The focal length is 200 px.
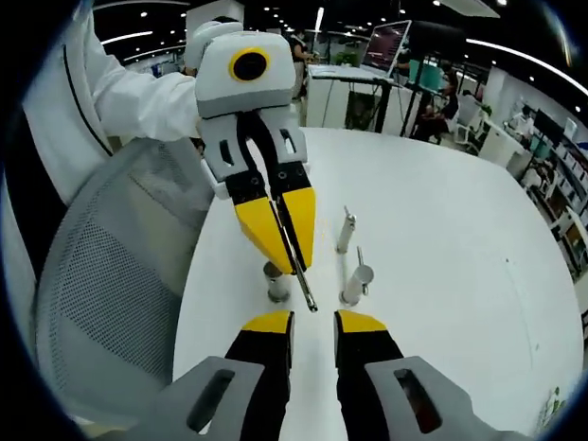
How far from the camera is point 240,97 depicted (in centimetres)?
12.2

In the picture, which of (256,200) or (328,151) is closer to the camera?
(256,200)

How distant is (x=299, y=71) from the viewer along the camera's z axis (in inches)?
109.23

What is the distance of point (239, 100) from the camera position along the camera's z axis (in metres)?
0.125

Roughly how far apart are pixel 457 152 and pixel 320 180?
2.034 feet

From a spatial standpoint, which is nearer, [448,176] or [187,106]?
[187,106]

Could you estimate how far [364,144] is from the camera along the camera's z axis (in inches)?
19.37

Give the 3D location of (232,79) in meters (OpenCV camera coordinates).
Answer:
(-0.043, -0.095, 0.107)

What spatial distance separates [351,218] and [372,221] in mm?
102

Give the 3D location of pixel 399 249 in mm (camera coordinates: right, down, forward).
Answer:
(155, 43, 268)

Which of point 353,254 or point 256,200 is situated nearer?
point 256,200

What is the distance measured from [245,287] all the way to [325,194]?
206 millimetres

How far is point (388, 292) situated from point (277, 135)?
0.219 metres

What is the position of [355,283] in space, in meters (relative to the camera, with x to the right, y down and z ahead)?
(0.058, 0.060, 0.179)

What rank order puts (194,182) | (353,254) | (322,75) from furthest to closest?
(322,75)
(194,182)
(353,254)

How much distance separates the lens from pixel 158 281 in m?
0.229

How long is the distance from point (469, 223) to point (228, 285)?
0.457 metres

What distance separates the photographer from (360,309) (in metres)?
0.211

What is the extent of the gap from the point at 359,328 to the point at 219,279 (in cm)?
20.3

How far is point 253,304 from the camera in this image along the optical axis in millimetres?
218

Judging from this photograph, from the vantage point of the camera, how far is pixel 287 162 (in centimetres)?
13.2

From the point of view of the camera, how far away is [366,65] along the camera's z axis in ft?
2.004

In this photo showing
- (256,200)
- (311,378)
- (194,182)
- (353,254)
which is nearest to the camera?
(256,200)
